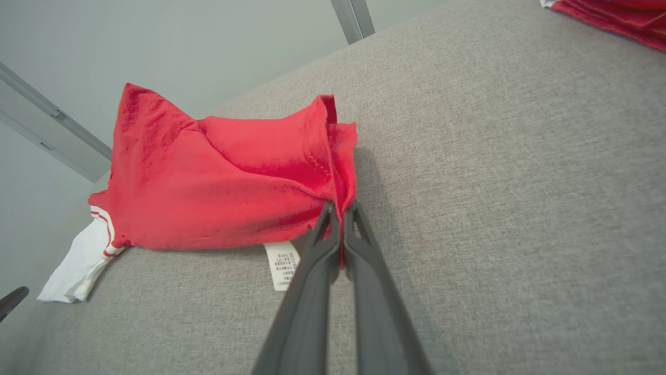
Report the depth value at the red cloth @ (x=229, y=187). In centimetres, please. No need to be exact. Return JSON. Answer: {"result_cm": 19}
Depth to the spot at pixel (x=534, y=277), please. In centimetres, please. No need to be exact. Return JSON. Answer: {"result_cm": 10}
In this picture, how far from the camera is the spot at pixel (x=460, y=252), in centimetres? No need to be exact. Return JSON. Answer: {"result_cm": 12}
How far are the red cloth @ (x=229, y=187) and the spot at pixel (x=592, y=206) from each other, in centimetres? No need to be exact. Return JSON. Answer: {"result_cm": 20}
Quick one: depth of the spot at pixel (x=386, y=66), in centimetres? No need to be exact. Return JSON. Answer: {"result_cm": 25}
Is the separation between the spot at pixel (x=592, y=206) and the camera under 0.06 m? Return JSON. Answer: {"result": false}
